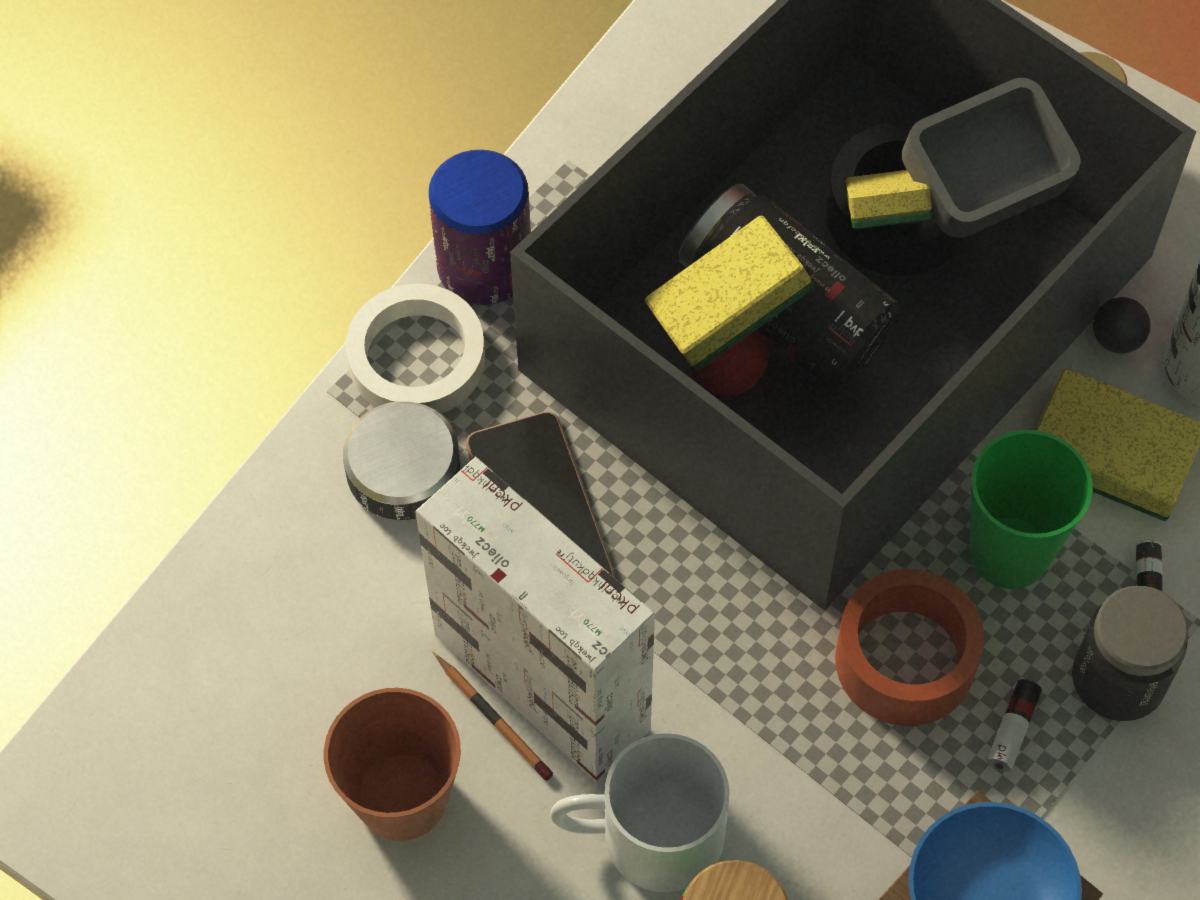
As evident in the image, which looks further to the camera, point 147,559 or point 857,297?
point 147,559

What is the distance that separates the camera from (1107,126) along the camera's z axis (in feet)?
6.17

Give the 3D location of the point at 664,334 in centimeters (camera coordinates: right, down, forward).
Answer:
(4.9, -8.8, 193.9)

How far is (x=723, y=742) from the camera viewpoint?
179.1 cm

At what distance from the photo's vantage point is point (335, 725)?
1.70m

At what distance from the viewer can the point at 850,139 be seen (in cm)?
196.2

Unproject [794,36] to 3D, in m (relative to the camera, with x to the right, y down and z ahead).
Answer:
(0.148, -0.314, 1.930)

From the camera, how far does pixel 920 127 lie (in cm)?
184.4

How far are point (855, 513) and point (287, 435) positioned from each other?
0.45 meters

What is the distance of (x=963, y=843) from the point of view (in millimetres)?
1674

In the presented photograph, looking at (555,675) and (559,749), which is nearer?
(555,675)

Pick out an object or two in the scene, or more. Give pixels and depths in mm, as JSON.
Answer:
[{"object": "jar", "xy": [1130, 653], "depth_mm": 1716}]

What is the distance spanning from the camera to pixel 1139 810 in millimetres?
1767

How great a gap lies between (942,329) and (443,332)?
38.1cm

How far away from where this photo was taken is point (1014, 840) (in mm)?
1673

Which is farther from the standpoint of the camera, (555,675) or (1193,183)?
(1193,183)

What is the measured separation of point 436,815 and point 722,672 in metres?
0.23

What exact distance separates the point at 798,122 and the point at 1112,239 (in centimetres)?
31.2
